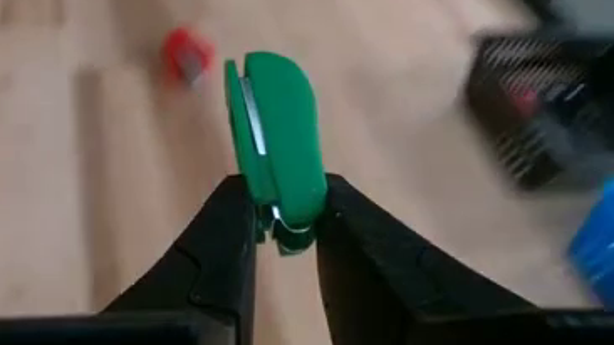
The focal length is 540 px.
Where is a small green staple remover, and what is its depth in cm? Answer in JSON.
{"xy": [270, 94], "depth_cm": 10.7}
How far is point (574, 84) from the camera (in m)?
0.428
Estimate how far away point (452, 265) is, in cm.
6.9
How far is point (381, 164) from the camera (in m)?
0.343
